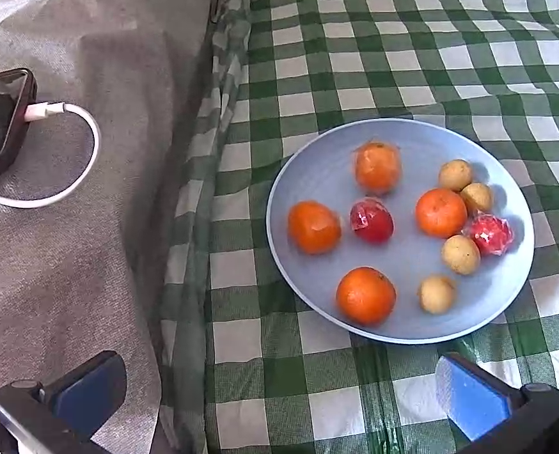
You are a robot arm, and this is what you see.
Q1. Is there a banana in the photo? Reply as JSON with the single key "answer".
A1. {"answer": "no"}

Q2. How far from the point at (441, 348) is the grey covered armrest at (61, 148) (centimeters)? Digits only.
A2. 26.2

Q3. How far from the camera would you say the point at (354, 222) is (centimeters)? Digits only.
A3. 33.4

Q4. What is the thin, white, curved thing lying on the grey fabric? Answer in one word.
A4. Cable

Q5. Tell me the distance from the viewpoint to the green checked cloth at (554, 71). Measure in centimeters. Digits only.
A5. 44.5

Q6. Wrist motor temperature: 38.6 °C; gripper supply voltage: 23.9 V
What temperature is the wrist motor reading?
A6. 38.6 °C

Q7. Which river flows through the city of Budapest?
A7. The Danube flows through Budapest.

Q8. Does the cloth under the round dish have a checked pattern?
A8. Yes, it does.

